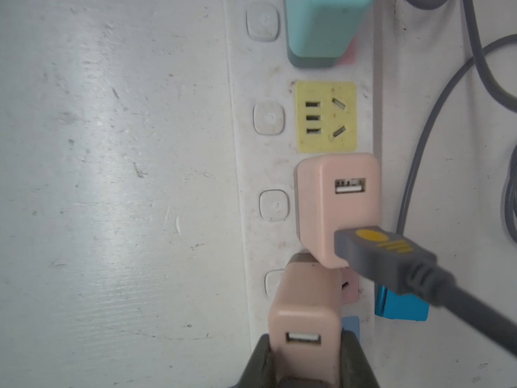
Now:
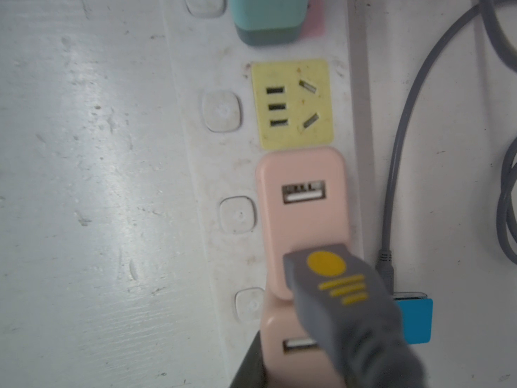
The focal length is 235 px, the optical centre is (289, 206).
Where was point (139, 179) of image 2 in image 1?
[195, 143]
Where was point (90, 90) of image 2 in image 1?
[166, 59]
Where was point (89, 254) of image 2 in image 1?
[141, 204]
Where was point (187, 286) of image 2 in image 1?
[223, 245]
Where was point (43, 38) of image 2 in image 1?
[134, 8]
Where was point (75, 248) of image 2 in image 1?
[129, 196]
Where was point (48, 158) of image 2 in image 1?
[120, 111]
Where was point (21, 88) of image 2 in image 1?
[107, 47]
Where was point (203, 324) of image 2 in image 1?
[232, 283]
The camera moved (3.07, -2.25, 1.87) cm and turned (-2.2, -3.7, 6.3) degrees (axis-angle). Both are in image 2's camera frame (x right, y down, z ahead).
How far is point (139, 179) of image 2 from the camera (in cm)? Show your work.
In image 1: (195, 143)
Lens distortion: small
Corrected for the turn = (195, 143) rotated by (2.2, 3.7, -6.3) degrees = (205, 145)
Shift in x = 205 - 139 = 66 px
Pixels from centre = 205 - 289 = -84 px
Depth = (focal length * move right - pixels from centre * move ahead) / shift = (235 * 3.07 - (-84) * 1.87) / 66 = (721.45 - (-157.08)) / 66 = 878.53 / 66 = 13.3 cm
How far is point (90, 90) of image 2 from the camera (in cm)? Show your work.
In image 1: (166, 59)
Lens distortion: small, but non-square pixels can throw off triangulation
Estimated depth ≈ 12.1 cm
